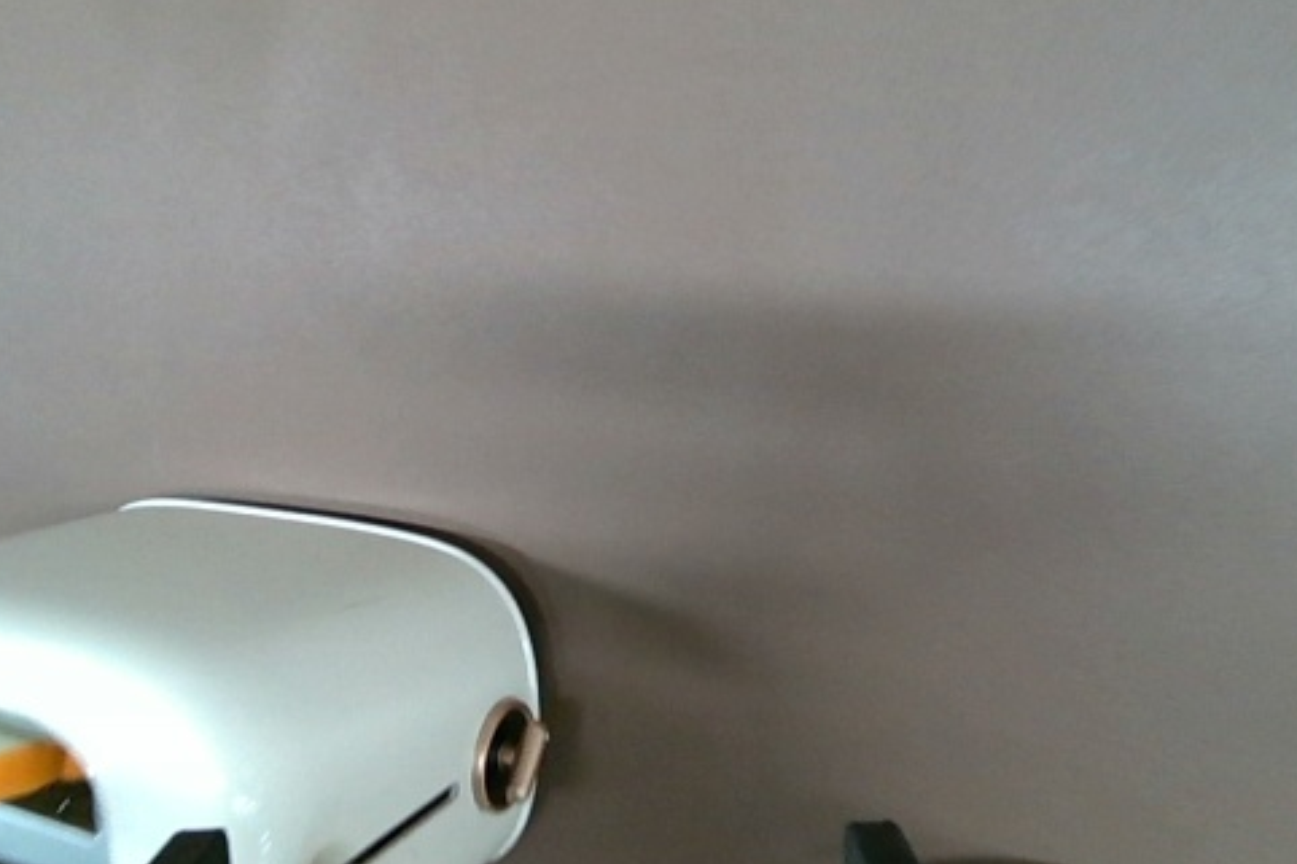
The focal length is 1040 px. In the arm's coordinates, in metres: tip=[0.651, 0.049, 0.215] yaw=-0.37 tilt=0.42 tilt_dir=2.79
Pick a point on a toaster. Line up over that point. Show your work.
Toaster: pixel (200, 676)
Going straight down, the gripper lands at: (848, 535)
Offset right in the picture ≈ -0.145 m
Offset up in the picture ≈ -0.019 m
Picture right, in the arm's axes = (cos(yaw), sin(yaw)) = (cos(-0.37), sin(-0.37)) = (0.932, -0.362)
Picture up, in the arm's axes = (-sin(yaw), cos(yaw)) = (0.362, 0.932)
Move = offset right × picture right + offset up × picture up = -0.145 × (0.932, -0.362) + (-0.019) × (0.362, 0.932) = (-0.142, 0.035) m
Goal = tip + move = (0.651, 0.049) + (-0.142, 0.035) = (0.509, 0.084) m
Distance to move = √((-0.142)² + 0.035²) = 0.146 m
Already lined up (within 0.02 m)? 0.146 ≥ 0.02, so no
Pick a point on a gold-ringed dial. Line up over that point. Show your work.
Gold-ringed dial: pixel (515, 757)
Going straight down, the gripper lands at: (848, 535)
Offset right in the picture ≈ -0.109 m
Offset up in the picture ≈ -0.079 m
Picture right, in the arm's axes = (cos(yaw), sin(yaw)) = (cos(-0.37), sin(-0.37)) = (0.932, -0.362)
Picture up, in the arm's axes = (-sin(yaw), cos(yaw)) = (0.362, 0.932)
Move = offset right × picture right + offset up × picture up = -0.109 × (0.932, -0.362) + (-0.079) × (0.362, 0.932) = (-0.130, -0.034) m
Goal = tip + move = (0.651, 0.049) + (-0.130, -0.034) = (0.521, 0.015) m
Distance to move = √((-0.130)² + (-0.034)²) = 0.134 m
Already lined up (within 0.02 m)? 0.134 ≥ 0.02, so no
